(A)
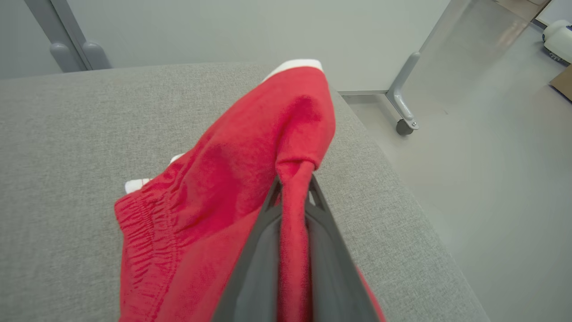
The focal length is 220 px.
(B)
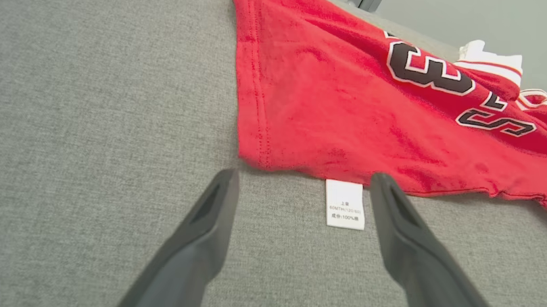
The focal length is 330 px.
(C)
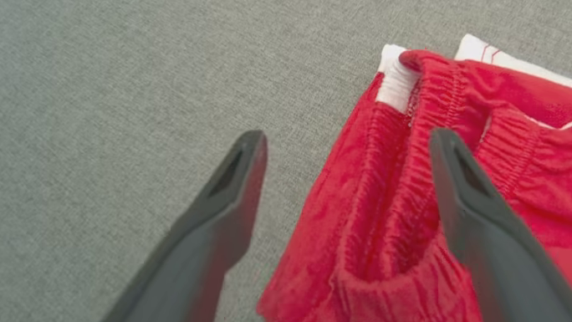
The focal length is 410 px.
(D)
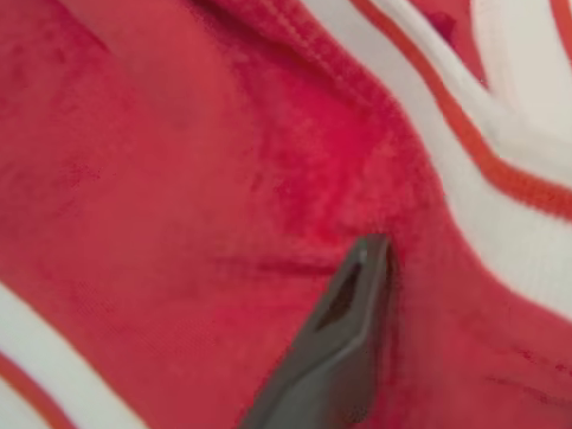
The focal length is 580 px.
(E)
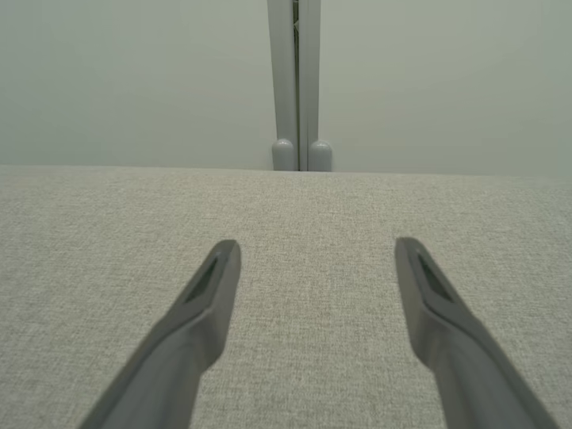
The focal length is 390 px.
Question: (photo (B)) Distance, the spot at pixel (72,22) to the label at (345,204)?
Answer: 21.6 centimetres

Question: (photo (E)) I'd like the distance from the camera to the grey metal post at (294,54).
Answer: 61.2 centimetres

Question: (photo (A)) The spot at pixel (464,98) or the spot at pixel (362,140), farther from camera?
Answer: The spot at pixel (464,98)

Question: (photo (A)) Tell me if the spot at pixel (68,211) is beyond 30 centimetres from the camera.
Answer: No

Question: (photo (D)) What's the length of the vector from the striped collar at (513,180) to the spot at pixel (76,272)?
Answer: 8.7 centimetres

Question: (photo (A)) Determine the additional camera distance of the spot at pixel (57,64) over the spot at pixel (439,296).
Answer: 31.7 centimetres

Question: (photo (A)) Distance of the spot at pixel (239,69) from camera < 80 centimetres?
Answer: Yes

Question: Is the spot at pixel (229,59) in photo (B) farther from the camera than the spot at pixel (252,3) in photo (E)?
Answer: No

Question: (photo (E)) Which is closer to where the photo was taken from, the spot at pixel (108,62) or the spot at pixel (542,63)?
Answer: The spot at pixel (542,63)

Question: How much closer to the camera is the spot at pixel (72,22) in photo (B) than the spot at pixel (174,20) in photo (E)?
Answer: 37.3 centimetres

